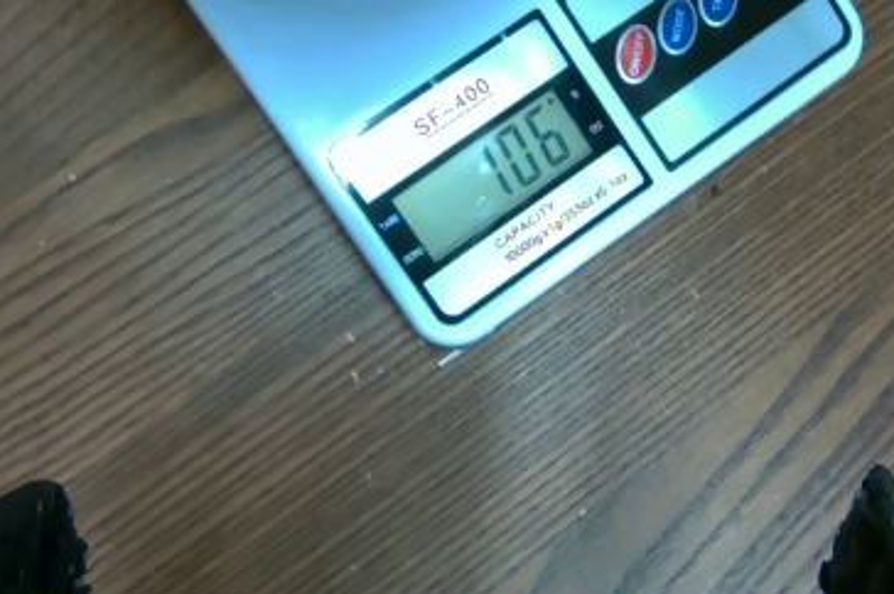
In the left-right direction, the white scale at (509, 84) is displaced from the claw by 10 millimeters right.
The distance separating the display at (509, 163) from the fingertips is 127 millimeters.
To point right at the white scale at (509, 84), the image-frame shift for the gripper is up.
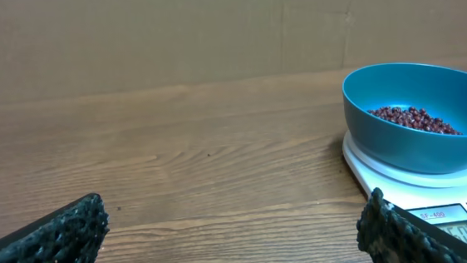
In the left-right direction, the scale at (454, 200) is displaced from the claw by 217 millimeters right.
The distance separating the bowl at (459, 97) from the fingertips is 360 millimeters.
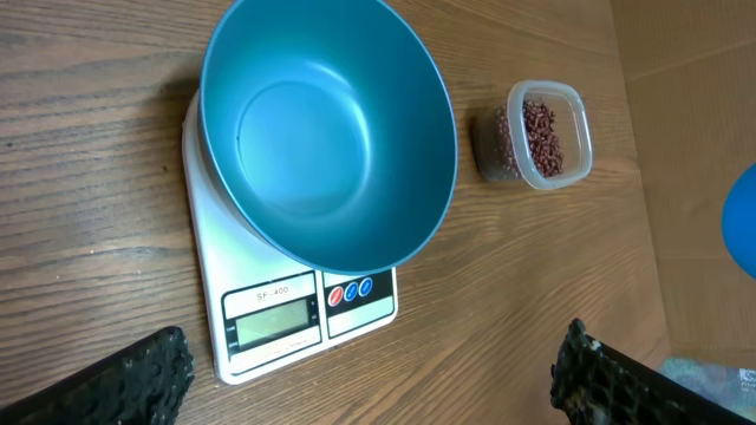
In the left-right direction, the scale at (289, 311) is displaced from the claw by 62 millimeters left.
The distance separating the glossy blue bowl at (326, 116) from the fingertips is 210 millimeters.
